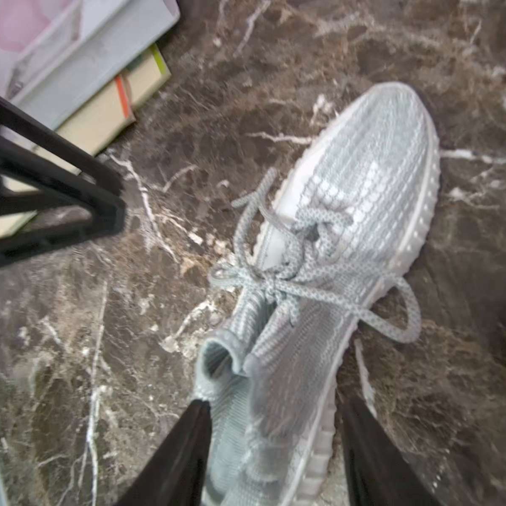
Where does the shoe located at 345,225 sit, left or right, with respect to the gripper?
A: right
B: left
A: right
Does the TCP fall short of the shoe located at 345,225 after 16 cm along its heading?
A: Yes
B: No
B: No
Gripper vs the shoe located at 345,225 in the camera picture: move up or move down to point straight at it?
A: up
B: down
A: up
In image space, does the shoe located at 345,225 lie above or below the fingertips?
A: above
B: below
A: above
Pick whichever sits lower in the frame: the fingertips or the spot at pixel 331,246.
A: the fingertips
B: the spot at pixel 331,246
A: the fingertips
